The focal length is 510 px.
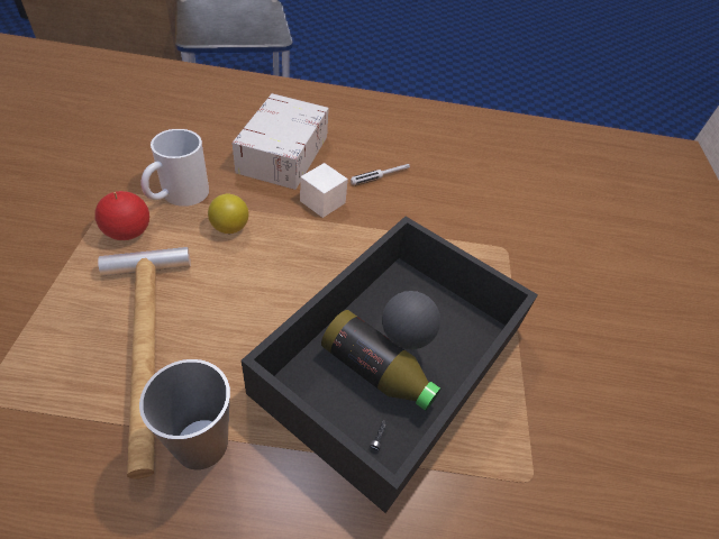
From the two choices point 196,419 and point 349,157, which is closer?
point 196,419

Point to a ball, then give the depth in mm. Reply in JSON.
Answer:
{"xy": [228, 213], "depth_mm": 706}

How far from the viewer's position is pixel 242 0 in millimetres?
2203

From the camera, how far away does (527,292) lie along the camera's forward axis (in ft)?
2.065

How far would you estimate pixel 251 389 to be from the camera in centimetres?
56.5

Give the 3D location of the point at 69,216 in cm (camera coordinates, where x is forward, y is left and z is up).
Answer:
(74.1, 41.9, 7.7)

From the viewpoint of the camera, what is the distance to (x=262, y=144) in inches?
31.29

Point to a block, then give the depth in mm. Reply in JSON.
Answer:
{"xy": [322, 190], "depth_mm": 754}

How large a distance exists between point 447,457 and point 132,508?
0.325m

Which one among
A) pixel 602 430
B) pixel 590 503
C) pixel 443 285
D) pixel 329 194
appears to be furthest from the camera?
pixel 329 194

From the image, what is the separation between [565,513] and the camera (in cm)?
53.6

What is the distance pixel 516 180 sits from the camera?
0.897 m

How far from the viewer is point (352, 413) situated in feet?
1.907

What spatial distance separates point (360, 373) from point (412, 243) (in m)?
0.208

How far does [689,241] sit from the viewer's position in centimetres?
83.5

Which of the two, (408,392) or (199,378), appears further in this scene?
(408,392)

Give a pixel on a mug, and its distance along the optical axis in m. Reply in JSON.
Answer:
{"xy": [179, 171], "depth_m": 0.726}

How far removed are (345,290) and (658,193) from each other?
0.633 metres

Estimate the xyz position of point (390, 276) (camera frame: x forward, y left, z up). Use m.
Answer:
(0.720, -0.043, -0.010)

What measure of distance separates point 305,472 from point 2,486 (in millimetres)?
293
